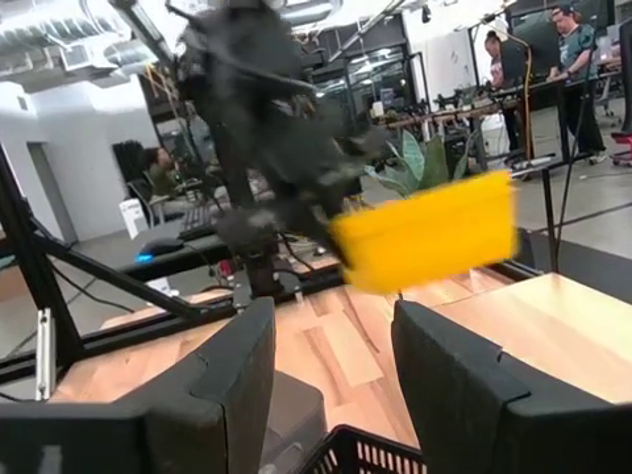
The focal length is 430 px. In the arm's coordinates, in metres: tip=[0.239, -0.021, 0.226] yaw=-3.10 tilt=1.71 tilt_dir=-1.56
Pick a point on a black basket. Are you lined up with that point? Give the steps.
Black basket: at (352, 453)
Going straight down, the gripper lands: below the image
Gap right in the image ≈ -0.017 m
Gap up in the image ≈ 0.194 m
Image right, in the arm's axes = (cos(yaw), sin(yaw)) = (cos(-3.10), sin(-3.10)) = (-0.999, -0.042)
Image up, in the arm's axes = (-sin(yaw), cos(yaw)) = (0.042, -0.999)
Move = gap right * image right + gap up * image up = -0.017 * (-0.999, -0.042) + 0.194 * (0.042, -0.999) = (0.025, -0.193) m
Target = tip + move = (0.239, -0.021) + (0.025, -0.193) = (0.264, -0.214) m
Distance to move = sqrt(0.025^2 + (-0.193)^2) = 0.195 m
Lined up (within 0.02 m)? 0.195 >= 0.02, so no
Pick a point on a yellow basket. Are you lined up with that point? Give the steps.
Yellow basket: at (435, 235)
Going straight down, the gripper lands: below the image
Gap right in the image ≈ 0.090 m
Gap up in the image ≈ 0.245 m
Image right, in the arm's axes = (cos(yaw), sin(yaw)) = (cos(-3.10), sin(-3.10)) = (-0.999, -0.042)
Image up, in the arm's axes = (-sin(yaw), cos(yaw)) = (0.042, -0.999)
Move = gap right * image right + gap up * image up = 0.090 * (-0.999, -0.042) + 0.245 * (0.042, -0.999) = (-0.080, -0.249) m
Target = tip + move = (0.239, -0.021) + (-0.080, -0.249) = (0.159, -0.270) m
Distance to move = sqrt((-0.080)^2 + (-0.249)^2) = 0.262 m
Lined up (within 0.02 m)? 0.262 >= 0.02, so no
